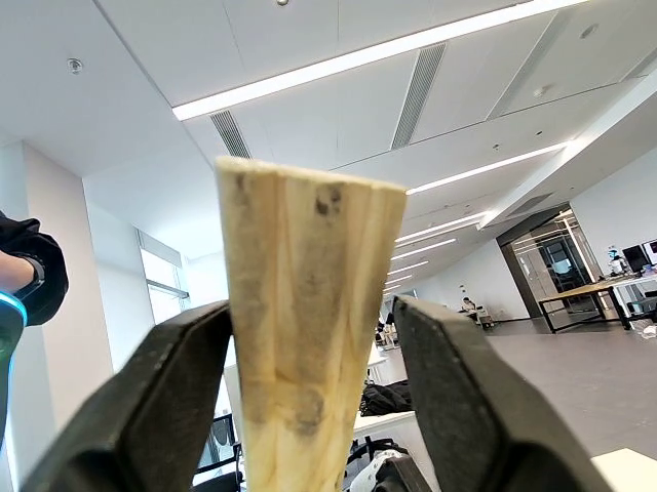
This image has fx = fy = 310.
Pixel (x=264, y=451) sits 9.5 centimeters from the camera.
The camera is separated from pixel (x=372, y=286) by 8.2 centimeters.
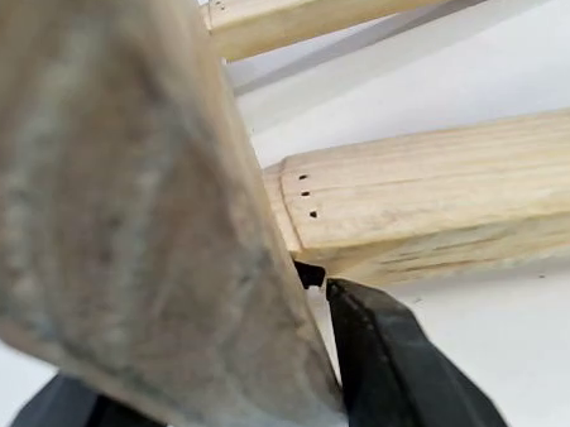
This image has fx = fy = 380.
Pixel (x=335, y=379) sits 7.6 centimeters from the camera.
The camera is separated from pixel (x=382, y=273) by 11.0 centimeters.
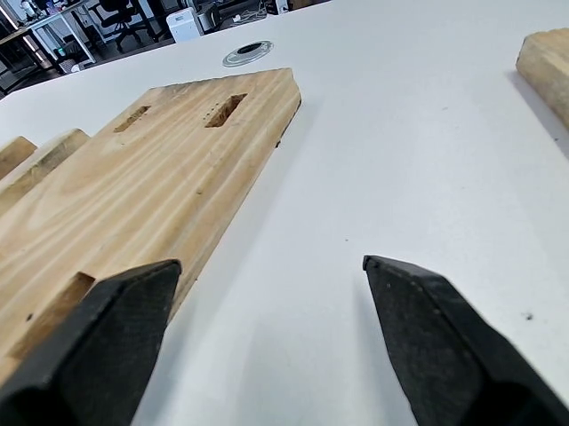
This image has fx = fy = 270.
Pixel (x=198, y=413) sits 10.5 centimeters from the camera.
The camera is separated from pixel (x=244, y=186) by 17.1 centimeters.
